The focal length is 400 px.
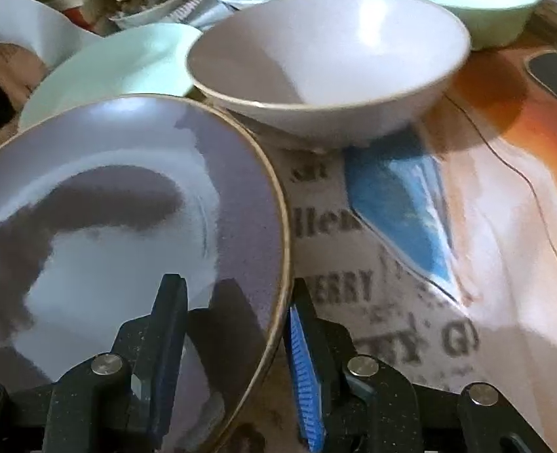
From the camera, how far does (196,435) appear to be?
0.096 metres

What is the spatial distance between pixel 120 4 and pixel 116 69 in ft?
0.312

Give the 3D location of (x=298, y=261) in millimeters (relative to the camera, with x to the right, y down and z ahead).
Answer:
(9, 16, 180)

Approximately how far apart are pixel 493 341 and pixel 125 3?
1.419 feet

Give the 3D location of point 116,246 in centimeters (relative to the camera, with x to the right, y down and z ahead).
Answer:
(-6.5, 0.9, 15.6)

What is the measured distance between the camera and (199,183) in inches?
6.05

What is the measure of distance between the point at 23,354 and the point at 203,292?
0.085 m

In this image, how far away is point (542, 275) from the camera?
14.2 cm

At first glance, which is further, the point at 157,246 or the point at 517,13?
the point at 517,13

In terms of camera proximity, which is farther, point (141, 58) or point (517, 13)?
point (141, 58)

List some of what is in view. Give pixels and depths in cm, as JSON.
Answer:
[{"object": "newspaper-covered table", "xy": [535, 281], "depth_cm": 14.1}, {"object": "lavender bowl", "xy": [326, 71], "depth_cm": 26.0}]

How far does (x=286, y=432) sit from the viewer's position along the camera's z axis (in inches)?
5.32

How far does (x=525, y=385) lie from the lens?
0.394 feet

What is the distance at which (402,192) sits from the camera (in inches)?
7.46

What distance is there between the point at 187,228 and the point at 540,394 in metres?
0.148

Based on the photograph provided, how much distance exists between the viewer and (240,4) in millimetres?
280

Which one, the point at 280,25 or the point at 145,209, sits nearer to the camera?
the point at 145,209

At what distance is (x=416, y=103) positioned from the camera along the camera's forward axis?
0.163 metres
